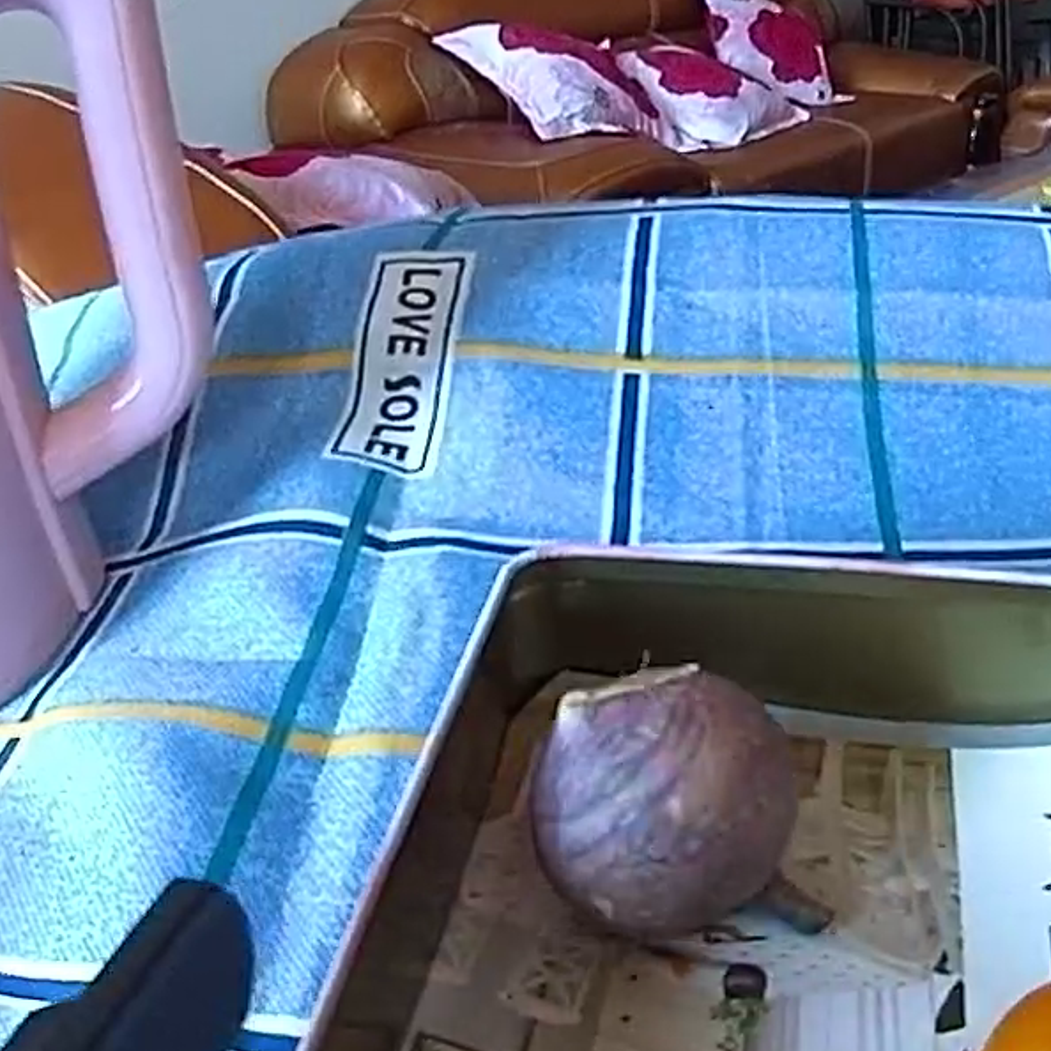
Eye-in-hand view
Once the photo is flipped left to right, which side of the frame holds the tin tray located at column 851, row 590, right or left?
left

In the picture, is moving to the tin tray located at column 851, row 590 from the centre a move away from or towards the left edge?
away from

